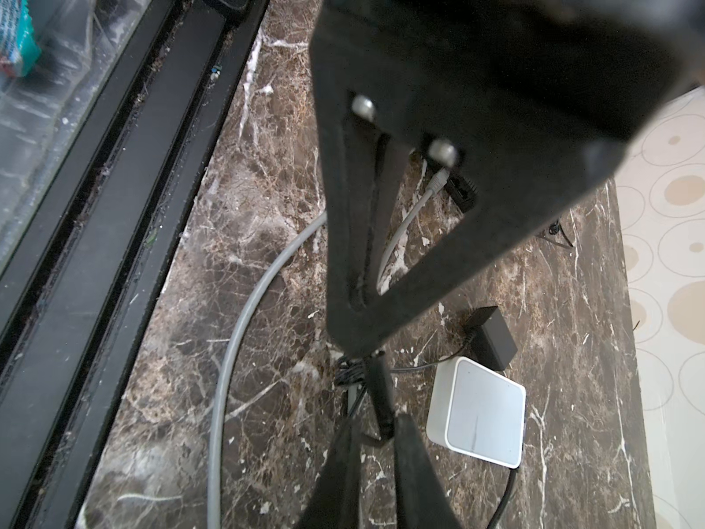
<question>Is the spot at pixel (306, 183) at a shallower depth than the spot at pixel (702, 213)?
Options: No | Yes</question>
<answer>Yes</answer>
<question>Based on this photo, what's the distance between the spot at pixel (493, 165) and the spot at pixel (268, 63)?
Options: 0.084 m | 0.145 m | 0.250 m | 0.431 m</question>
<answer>0.250 m</answer>
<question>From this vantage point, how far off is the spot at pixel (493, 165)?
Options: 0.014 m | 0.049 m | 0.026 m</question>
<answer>0.049 m</answer>
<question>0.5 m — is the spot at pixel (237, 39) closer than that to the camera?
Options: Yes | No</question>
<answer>Yes</answer>
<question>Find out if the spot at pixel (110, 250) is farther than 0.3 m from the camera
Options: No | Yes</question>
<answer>No</answer>
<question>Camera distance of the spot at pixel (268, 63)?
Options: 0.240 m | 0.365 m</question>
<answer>0.240 m</answer>
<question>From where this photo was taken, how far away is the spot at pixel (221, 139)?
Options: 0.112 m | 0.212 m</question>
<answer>0.212 m</answer>
